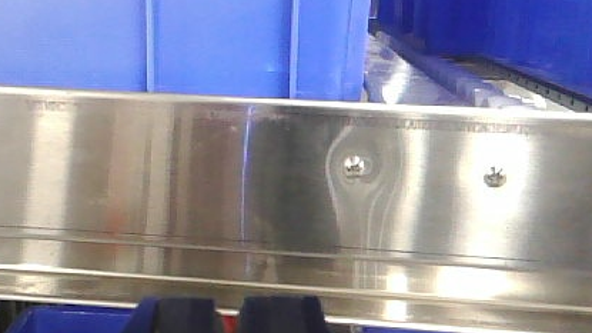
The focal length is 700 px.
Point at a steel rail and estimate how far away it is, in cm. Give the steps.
Position in the image: (233, 202)
Edge pixels: (227, 303), (238, 99)
Apparent size = sqrt((238 - 227)^2 + (303 - 99)^2) = 204 px
Real size: about 9.1 cm
Depth = focal length * real size / apparent size = 700 * 9.1 / 204 = 31.2 cm
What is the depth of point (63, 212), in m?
0.312
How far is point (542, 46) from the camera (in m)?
0.542
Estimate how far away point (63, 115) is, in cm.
30.6
